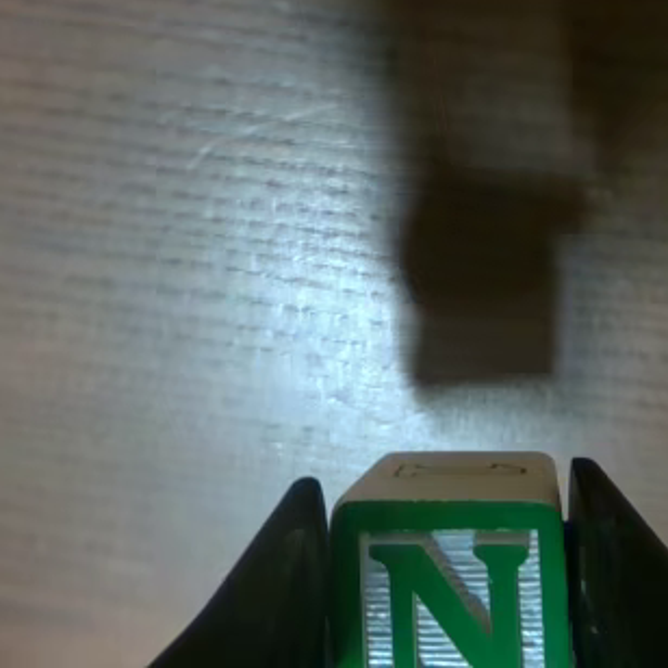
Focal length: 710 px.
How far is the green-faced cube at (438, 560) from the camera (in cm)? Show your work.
Physical size ≈ 2.6 cm
Opposite edges: (332, 560), (562, 560)
Size in pixels = 562 − 332 = 230 px
Depth = focal length × physical size ÷ size in pixels = 710 × 2.6 ÷ 230 = 8.0 cm
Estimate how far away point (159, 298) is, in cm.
12.6
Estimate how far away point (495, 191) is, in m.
0.11
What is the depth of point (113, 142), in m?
0.11
